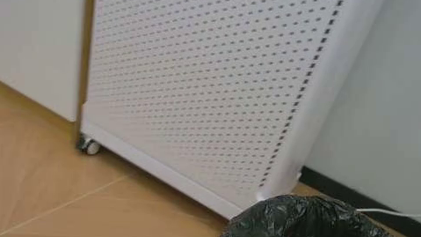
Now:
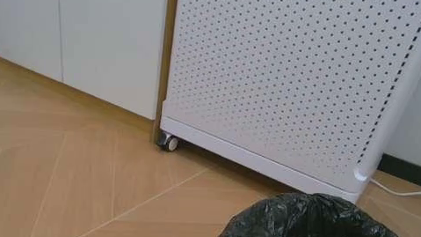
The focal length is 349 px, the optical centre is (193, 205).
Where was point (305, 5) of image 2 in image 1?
[212, 25]
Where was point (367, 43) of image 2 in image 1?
[267, 71]
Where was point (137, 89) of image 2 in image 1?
[57, 88]
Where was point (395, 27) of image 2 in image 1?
[291, 59]
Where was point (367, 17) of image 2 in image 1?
[267, 45]
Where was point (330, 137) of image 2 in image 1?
[235, 158]
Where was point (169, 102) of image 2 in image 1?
[89, 106]
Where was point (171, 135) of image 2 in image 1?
[91, 139]
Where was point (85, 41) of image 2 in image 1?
[4, 32]
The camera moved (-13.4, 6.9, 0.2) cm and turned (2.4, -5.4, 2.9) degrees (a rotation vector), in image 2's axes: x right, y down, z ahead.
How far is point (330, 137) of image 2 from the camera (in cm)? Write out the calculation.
Same point in image 1: (235, 158)
Lens distortion: small
Corrected for the turn = (235, 158) rotated by (-2.4, 5.4, -2.9) degrees = (266, 169)
Parallax in x = 266 − 330 = -64 px
Pixels from centre = 266 − 193 = 73 px
Depth = (focal length × move right − pixels from centre × move ahead) ÷ parallax = (349 × (-13.4) − 73 × 0.2) ÷ (-64) = (-4676.6 − 14.6) ÷ (-64) = -4691.2 ÷ (-64) = 73.3 cm
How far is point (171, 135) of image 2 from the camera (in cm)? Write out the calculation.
Same point in image 1: (91, 139)
Lens distortion: small
Corrected for the turn = (91, 139) rotated by (-2.4, 5.4, -2.9) degrees = (124, 160)
Parallax in x = 124 − 171 = -47 px
Pixels from centre = 124 − 193 = -69 px
Depth = (focal length × move right − pixels from centre × move ahead) ÷ parallax = (349 × (-13.4) − (-69) × 0.2) ÷ (-47) = (-4676.6 − (-13.8)) ÷ (-47) = -4662.8 ÷ (-47) = 99.2 cm
